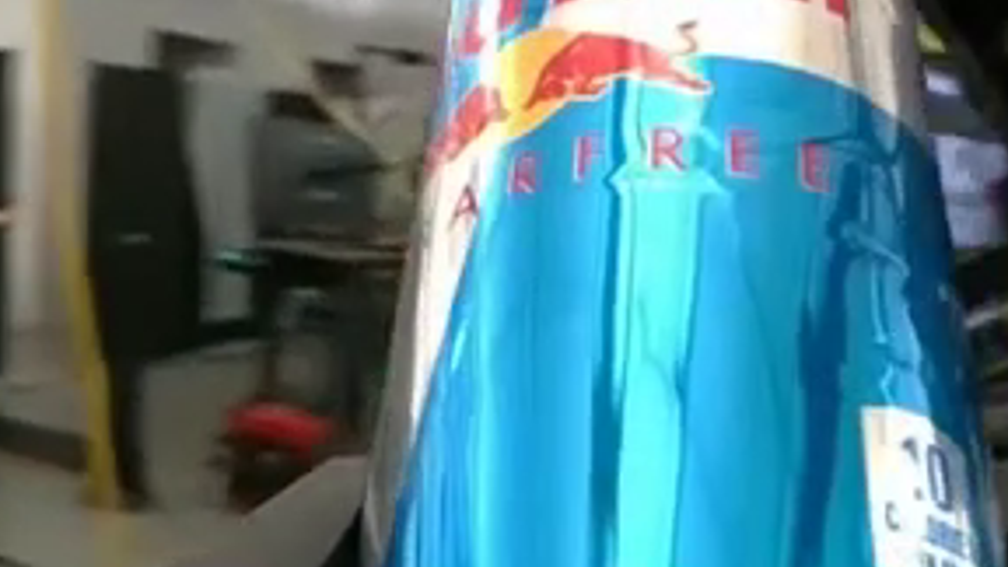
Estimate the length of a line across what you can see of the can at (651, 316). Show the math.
True size ≈ 4.7 cm
Edge pixels: (400, 316), (960, 316)
Apparent size = 960 - 400 = 560 px
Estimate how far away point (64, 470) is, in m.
4.452
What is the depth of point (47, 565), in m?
3.521
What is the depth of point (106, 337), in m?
4.286
